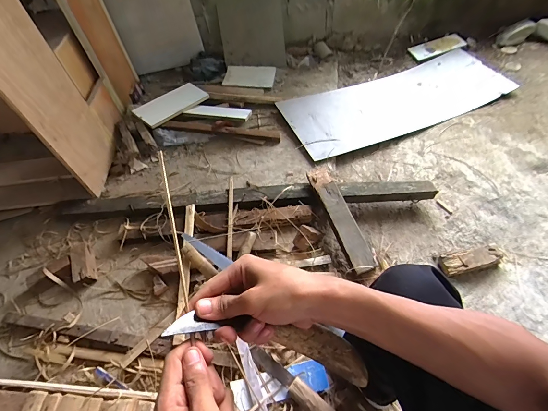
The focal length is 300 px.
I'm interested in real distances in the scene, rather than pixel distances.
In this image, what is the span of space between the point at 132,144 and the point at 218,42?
0.69 meters

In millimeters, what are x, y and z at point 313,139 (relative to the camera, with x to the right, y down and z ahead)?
(152, -253, 1156)

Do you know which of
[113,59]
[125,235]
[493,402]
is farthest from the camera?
[113,59]

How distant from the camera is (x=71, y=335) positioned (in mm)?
778

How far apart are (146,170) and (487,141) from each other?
132.0 centimetres

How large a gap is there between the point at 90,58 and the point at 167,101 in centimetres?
29.2

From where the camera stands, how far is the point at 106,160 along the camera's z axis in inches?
44.77

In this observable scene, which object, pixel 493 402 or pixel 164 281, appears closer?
pixel 493 402

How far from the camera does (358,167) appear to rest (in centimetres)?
113.2

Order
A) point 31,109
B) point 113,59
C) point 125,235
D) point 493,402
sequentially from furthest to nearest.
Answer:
point 113,59, point 125,235, point 31,109, point 493,402

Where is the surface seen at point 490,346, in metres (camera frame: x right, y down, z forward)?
(0.193, 0.126, 0.272)

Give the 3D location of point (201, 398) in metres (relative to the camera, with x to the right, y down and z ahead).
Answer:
(-0.056, 0.150, 0.237)

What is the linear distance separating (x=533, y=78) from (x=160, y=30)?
5.403ft

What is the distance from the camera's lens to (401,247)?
937 millimetres

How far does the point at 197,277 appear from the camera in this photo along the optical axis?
0.84m

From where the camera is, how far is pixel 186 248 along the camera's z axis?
871 millimetres

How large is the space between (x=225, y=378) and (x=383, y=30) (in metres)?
1.61

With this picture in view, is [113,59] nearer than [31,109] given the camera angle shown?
No

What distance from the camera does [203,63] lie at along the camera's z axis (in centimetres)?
142.3

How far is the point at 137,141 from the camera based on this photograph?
1.17 m

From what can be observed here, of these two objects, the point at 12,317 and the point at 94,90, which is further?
the point at 94,90

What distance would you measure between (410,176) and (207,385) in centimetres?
105.2

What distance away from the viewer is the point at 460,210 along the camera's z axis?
99.8cm
